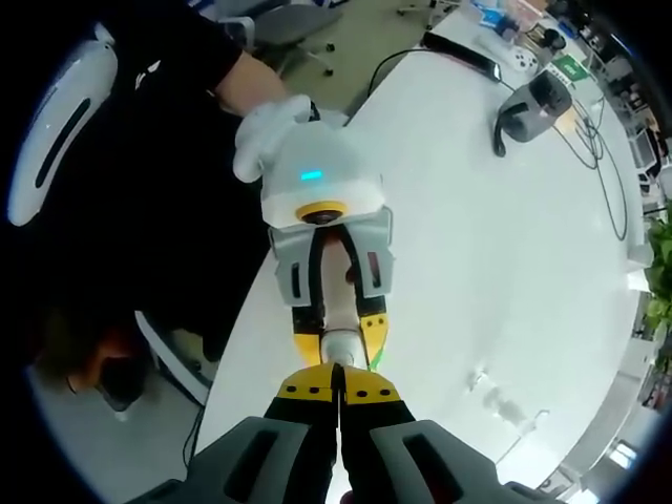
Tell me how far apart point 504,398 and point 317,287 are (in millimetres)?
247

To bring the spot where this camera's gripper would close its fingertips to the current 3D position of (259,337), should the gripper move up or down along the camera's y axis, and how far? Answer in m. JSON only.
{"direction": "down", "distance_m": 0.033}

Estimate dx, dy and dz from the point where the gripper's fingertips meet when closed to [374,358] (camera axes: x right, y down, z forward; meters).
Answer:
(0.010, 0.021, 0.031)

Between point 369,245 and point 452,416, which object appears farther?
point 452,416

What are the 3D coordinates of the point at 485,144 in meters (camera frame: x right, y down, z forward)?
(0.198, -0.163, 0.240)

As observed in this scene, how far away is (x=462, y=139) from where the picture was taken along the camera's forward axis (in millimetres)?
240

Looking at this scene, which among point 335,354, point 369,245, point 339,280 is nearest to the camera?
point 335,354

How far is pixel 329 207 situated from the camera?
0.107m

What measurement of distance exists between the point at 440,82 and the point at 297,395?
1.327 feet

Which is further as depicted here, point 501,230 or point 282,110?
point 501,230

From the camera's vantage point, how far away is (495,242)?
0.779 ft

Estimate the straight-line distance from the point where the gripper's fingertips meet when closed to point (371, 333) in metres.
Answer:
0.031

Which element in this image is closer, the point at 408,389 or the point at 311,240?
the point at 311,240

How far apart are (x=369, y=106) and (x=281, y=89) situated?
0.396ft

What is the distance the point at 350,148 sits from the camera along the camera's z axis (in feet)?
0.328

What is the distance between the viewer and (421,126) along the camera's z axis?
0.783 feet

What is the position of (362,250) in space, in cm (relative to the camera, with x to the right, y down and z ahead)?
(1.2, -0.6, 16.2)

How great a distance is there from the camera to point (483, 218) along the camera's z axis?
23.8cm

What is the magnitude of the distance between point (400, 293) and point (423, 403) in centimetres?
15.6

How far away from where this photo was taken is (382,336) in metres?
0.159

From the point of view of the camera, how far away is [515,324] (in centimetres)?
23.6

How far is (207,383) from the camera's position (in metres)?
0.266

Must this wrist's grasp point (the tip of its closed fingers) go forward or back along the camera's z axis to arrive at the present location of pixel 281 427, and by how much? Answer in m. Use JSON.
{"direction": "back", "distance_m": 0.074}

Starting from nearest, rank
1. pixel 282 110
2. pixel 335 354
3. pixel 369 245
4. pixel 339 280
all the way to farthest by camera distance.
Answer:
pixel 282 110 < pixel 335 354 < pixel 369 245 < pixel 339 280

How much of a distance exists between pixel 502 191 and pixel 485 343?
0.205 meters

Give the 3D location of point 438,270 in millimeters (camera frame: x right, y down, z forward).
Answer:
(104, 13, 236)

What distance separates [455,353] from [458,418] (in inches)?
4.70
